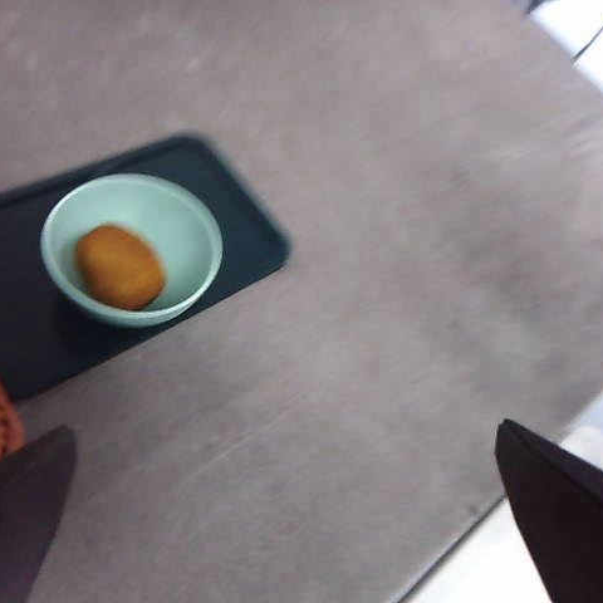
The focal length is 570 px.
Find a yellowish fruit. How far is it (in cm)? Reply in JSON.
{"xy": [121, 264], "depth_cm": 41.0}
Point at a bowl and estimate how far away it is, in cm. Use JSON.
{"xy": [147, 201], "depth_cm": 45.4}
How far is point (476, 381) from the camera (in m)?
0.505
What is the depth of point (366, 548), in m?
0.408
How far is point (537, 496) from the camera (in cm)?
10.4
